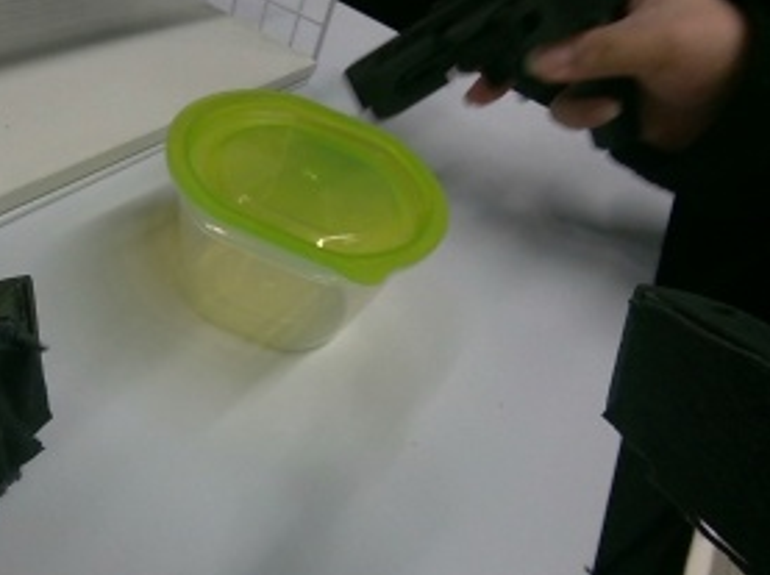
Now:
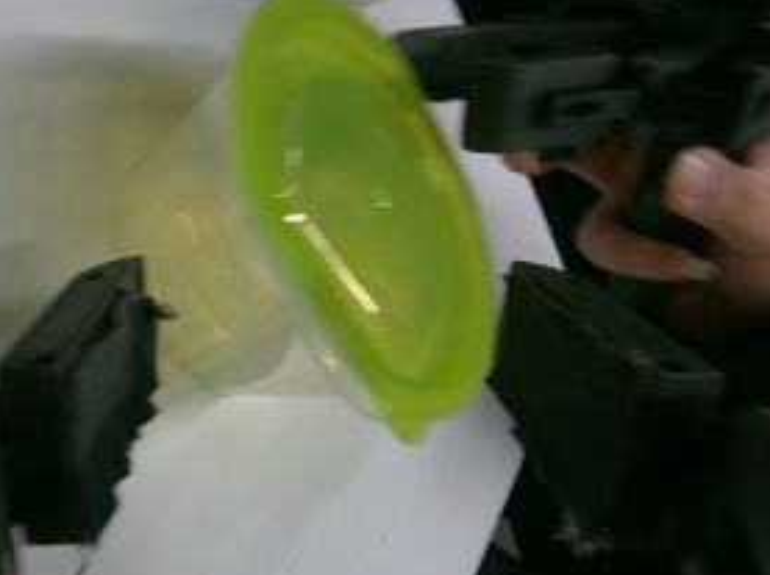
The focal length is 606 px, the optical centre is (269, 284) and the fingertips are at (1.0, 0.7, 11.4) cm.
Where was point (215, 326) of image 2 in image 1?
[278, 317]
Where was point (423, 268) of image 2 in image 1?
[372, 191]
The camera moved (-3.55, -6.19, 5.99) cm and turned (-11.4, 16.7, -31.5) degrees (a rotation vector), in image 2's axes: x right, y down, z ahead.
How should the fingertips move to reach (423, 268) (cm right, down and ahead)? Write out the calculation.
Match in image 1: (372, 191)
Lens distortion: small
With the camera's turn undone = (372, 191) rotated by (11.4, -16.7, 31.5) degrees = (271, 93)
Disparity in y = 93 - 268 = -175 px
Pixels from centre = 93 - 284 = -191 px
Depth = (focal length × move down - pixels from centre × move ahead) / disparity = (606 × (-6.19) - (-191) × 5.99) / (-175) = (-3751.14 - (-1144.09)) / (-175) = -2607.05 / (-175) = 14.9 cm
Right of the camera = (x - centre x) × depth / focal length = (423 - 269) × 14.9 / 606 = 3.8 cm
Down from the camera = (y - centre y) × depth / focal length = (268 - 284) × 14.9 / 606 = -0.4 cm
From the fingertips = (right, down, depth) - fingertips = (3.8, -0.4, 14.9) - (1.0, 0.7, 11.4) = (2.8, -1.1, 3.5) cm
Between the fingers? no
